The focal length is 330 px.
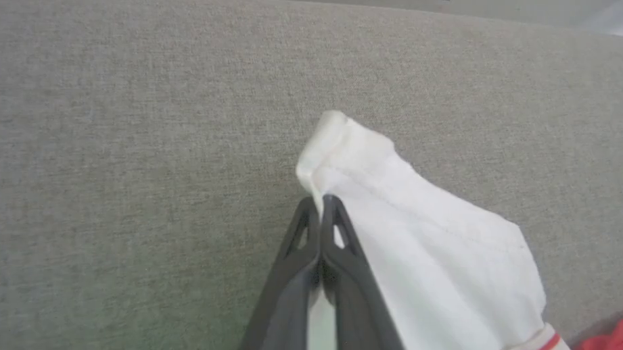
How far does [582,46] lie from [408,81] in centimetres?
20.4

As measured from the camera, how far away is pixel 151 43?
15.0cm

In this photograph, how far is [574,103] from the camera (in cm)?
23.5

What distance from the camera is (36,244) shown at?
10.9 centimetres

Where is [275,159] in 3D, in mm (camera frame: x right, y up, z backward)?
(-16, 7, -146)

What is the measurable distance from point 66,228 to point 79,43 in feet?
0.268

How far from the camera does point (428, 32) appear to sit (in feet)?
0.709

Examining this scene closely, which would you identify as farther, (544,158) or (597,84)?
(597,84)

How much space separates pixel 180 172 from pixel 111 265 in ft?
0.137

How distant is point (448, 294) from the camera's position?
0.455ft

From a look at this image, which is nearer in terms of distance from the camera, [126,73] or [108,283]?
[108,283]

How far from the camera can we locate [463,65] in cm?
21.1

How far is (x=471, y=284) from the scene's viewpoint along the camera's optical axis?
14.3 centimetres

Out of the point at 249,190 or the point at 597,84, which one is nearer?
the point at 249,190

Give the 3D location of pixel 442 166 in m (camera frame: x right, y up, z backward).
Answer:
(0.069, 0.005, -0.173)

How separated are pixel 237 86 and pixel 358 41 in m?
0.080

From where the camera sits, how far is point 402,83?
0.187 metres

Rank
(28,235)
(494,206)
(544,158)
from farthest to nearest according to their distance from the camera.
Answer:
(544,158) > (494,206) > (28,235)

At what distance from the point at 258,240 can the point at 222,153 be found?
4.0cm

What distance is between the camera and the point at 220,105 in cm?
14.8

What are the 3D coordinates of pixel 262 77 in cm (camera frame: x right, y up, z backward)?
(-2.4, 4.8, -16.0)

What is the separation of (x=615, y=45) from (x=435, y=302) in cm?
33.9

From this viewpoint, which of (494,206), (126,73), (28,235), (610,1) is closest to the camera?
(28,235)
